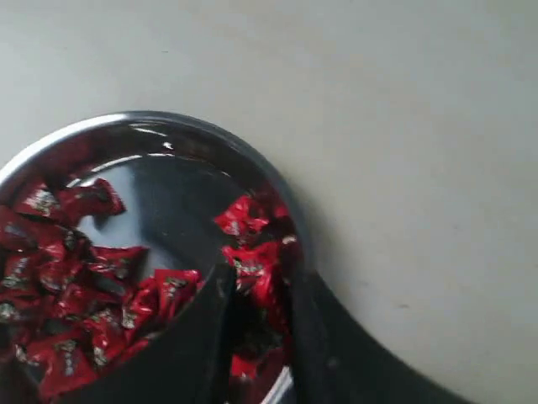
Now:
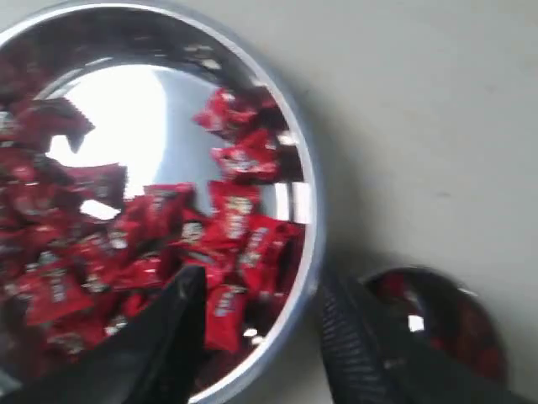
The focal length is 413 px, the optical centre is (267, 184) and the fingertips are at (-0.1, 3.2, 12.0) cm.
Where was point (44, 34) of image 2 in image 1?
[98, 132]
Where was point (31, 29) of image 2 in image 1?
[88, 129]
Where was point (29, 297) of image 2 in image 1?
[42, 367]
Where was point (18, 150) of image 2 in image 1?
[51, 226]
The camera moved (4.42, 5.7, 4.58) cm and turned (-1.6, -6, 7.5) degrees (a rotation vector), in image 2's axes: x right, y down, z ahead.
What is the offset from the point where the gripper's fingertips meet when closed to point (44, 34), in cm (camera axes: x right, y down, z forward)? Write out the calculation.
Same point in image 1: (98, 132)
Lens distortion: small
Corrected for the turn = (98, 132) rotated by (1.6, 6, -7.5) degrees = (140, 141)
Parallax in y = 141 - 34 = 107 px
Pixels from centre = 141 - 184 = -43 px
Depth = (focal length · move down - pixels from centre · move ahead) / parallax = (413 · 5.7 - (-43) · 4.58) / 107 = (2354.1 - (-196.94)) / 107 = 2551.04 / 107 = 23.8 cm
Right of the camera ≈ -12.7 cm
Down from the camera ≈ -8.5 cm
Offset = (right, down, depth) - fingertips = (-12.7, -8.5, 23.8) - (-0.1, 3.2, 12.0) = (-12.6, -11.7, 11.8) cm
Would closing now pinch that exact spot? no
